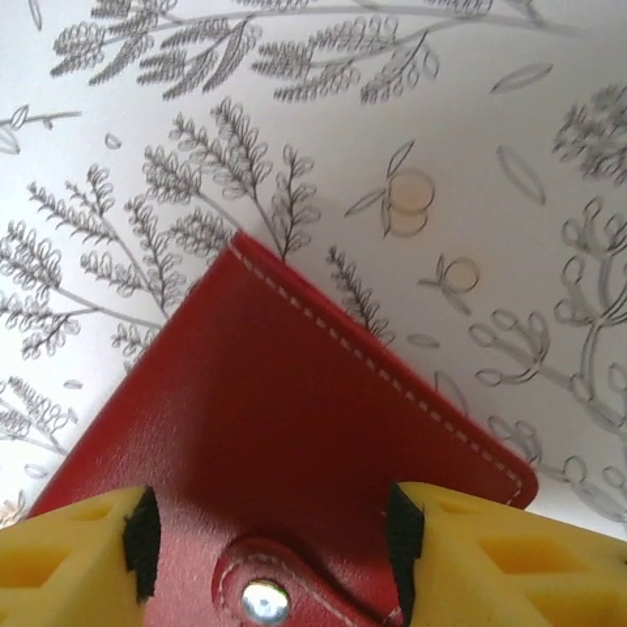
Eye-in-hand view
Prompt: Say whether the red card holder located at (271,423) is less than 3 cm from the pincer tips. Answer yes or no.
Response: yes

